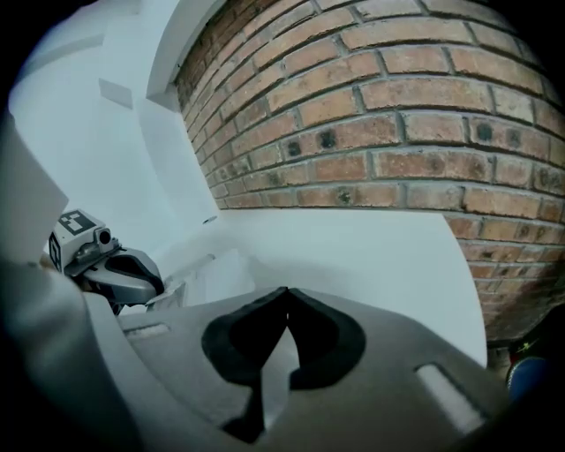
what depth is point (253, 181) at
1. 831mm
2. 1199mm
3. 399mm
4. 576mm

3

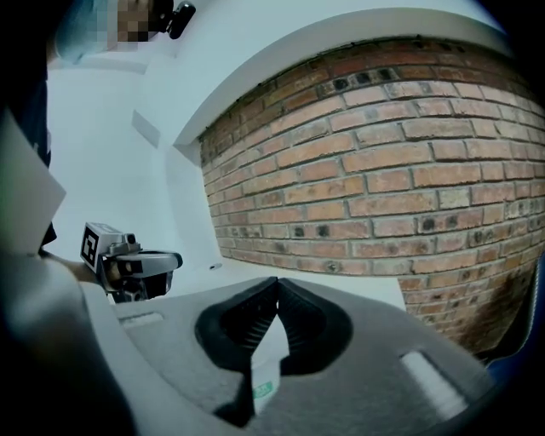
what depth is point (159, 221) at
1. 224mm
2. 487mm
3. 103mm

2

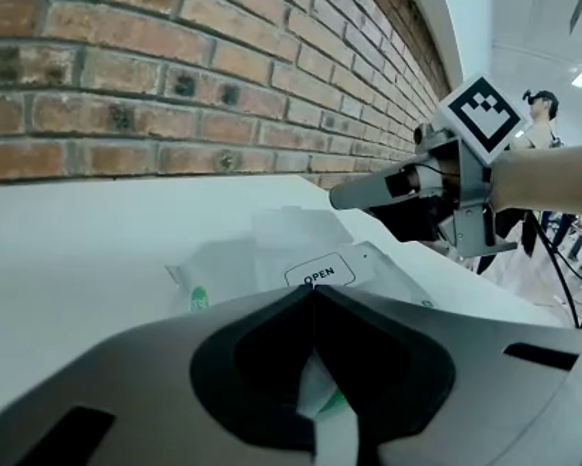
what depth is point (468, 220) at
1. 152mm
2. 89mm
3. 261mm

1

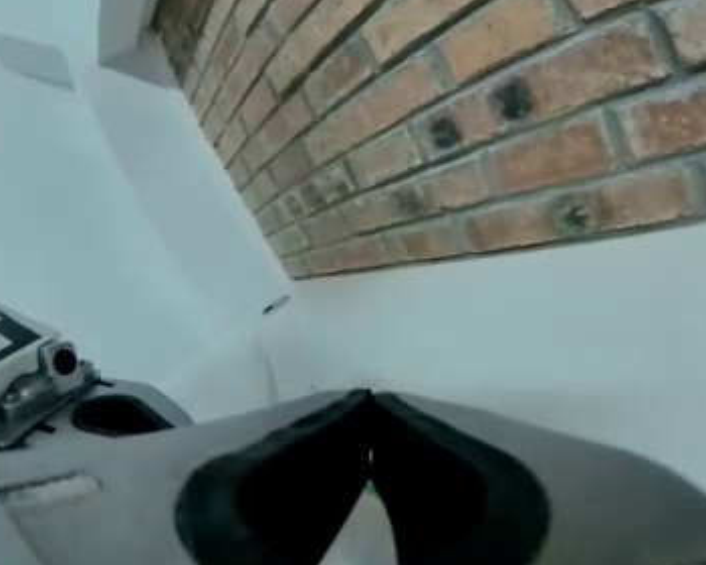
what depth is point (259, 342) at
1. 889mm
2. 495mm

2

